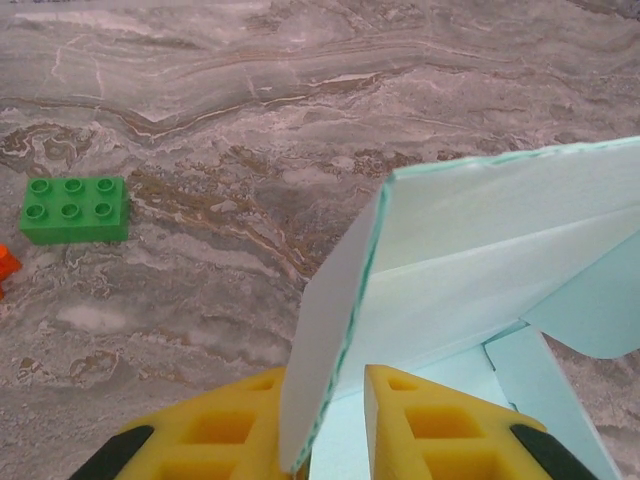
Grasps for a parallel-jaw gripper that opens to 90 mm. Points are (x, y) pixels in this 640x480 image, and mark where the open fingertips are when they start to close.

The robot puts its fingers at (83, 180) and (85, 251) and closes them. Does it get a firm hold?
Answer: Yes

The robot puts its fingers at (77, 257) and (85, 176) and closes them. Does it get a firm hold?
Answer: Yes

